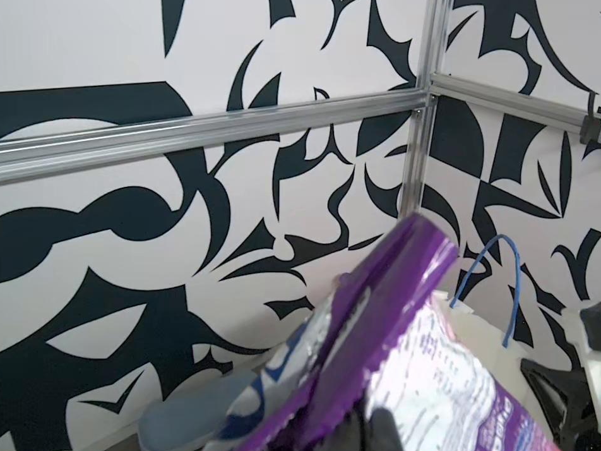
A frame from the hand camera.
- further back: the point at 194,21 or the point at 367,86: The point at 367,86.
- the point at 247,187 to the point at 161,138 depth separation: 14 cm.
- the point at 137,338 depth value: 68 cm.
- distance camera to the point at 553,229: 68 cm.
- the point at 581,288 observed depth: 67 cm.
